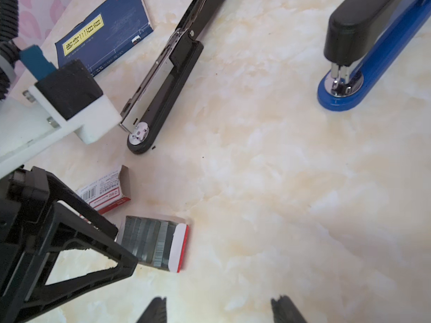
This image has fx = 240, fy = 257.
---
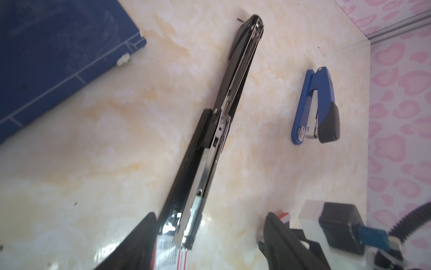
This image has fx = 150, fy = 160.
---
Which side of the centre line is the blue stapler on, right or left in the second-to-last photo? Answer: Right
